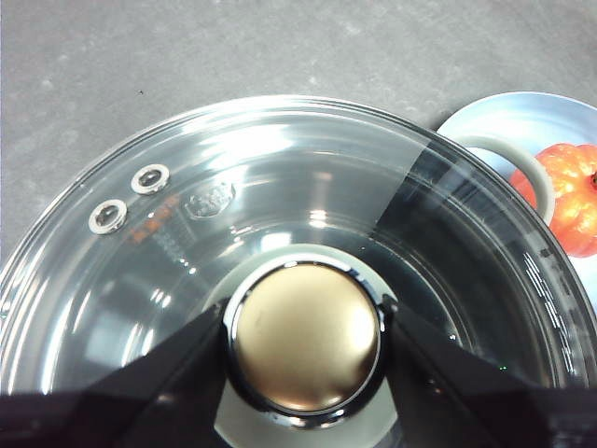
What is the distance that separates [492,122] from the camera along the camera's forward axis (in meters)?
0.38

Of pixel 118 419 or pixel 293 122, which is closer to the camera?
pixel 118 419

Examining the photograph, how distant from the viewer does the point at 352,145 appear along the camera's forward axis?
0.19m

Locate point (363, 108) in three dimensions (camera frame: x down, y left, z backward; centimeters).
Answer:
(-5.2, -2.6, -18.9)

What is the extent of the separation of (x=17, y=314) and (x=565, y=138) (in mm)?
411

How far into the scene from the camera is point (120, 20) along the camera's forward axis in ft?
1.41

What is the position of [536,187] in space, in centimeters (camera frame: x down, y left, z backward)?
(-2.0, -12.5, -23.0)

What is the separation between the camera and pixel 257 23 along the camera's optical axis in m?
0.43

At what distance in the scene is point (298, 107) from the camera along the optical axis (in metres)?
0.19

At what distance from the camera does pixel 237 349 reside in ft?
0.34

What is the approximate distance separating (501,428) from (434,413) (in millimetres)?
25

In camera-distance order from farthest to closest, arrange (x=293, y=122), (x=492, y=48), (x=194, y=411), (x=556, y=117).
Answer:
(x=492, y=48)
(x=556, y=117)
(x=293, y=122)
(x=194, y=411)

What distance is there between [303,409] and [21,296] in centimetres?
12.0

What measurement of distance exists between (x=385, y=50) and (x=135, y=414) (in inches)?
16.32

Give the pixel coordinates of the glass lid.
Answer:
(280, 196)

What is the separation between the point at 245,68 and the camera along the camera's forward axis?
406 mm

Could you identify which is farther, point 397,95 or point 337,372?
point 397,95

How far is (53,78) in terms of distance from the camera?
40.1 cm
